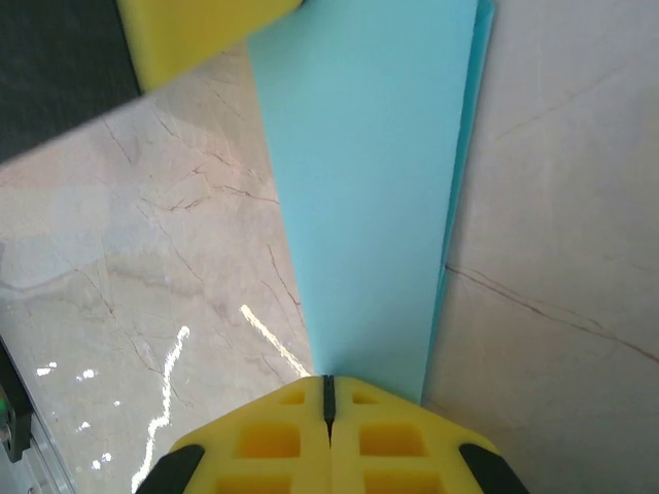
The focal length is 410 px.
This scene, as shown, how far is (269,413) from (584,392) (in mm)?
53

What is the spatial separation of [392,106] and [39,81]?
0.184 ft

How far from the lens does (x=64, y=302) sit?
0.205 metres

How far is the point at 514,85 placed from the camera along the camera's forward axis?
62mm

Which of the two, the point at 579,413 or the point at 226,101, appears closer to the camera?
the point at 579,413

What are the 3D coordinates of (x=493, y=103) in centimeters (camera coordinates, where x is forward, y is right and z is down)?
(6.5, 2.7, -2.3)

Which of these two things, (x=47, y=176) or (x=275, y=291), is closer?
(x=275, y=291)

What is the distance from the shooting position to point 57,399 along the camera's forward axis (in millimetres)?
240

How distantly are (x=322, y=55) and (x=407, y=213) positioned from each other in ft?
0.118

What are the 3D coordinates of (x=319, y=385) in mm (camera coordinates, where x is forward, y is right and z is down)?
(85, -1, 29)

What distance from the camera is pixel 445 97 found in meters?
0.068

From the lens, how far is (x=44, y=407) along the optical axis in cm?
25.9

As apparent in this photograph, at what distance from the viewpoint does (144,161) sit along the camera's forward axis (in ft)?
0.440

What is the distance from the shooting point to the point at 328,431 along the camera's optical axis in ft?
0.222

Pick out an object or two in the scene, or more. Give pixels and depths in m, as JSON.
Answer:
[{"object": "paper", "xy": [360, 206], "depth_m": 0.082}]

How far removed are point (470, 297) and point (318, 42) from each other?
5.7 cm

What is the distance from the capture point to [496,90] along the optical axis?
64 mm
